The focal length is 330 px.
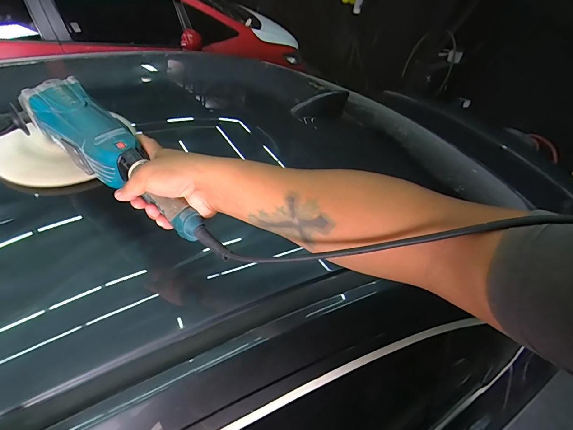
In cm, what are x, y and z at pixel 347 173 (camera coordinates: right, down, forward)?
(5.9, -4.2, 33.2)

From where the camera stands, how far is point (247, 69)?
5.405 ft

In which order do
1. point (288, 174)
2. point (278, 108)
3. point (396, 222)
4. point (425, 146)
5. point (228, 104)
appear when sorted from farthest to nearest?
point (228, 104), point (278, 108), point (425, 146), point (288, 174), point (396, 222)

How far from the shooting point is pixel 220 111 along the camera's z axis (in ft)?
6.893

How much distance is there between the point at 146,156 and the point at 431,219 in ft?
1.116

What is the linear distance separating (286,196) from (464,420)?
842 mm

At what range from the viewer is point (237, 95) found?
1883 millimetres

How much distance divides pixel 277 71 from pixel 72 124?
116.9 cm

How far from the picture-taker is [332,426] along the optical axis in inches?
34.20

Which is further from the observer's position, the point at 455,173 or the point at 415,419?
the point at 455,173

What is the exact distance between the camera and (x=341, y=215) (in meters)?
0.311

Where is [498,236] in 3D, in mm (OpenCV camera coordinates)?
(156, 16, 253)

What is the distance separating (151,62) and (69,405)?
8.932 ft

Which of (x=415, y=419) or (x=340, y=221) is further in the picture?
(x=415, y=419)

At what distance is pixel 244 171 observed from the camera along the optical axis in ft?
1.127

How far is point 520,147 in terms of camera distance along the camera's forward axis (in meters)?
1.561

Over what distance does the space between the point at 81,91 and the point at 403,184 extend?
0.498 m

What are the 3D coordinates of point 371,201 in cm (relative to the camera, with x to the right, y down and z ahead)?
(7.7, -1.3, 30.5)

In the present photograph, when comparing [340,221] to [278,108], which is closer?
[340,221]

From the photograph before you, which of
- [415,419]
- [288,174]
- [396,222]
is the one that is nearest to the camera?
[396,222]

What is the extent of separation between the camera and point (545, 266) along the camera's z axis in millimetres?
222

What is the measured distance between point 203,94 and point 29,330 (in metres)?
1.985

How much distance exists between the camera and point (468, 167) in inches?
54.21
